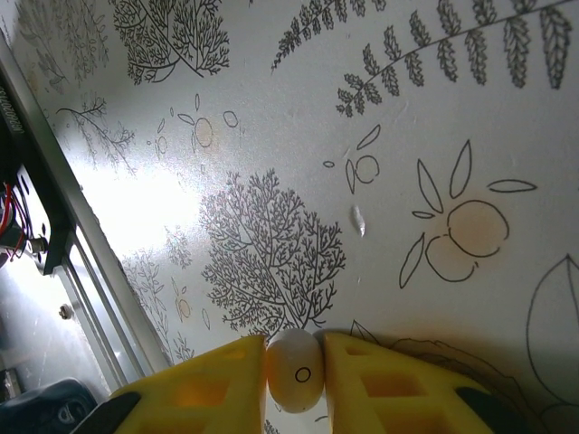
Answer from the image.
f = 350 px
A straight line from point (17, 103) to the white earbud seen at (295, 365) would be 10.5 inches long.
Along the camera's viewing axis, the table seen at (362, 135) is 3.0 inches out.
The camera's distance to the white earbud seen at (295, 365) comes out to 3.5 inches.
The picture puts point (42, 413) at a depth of 8.7 inches.
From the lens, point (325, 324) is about 3.7 inches away.
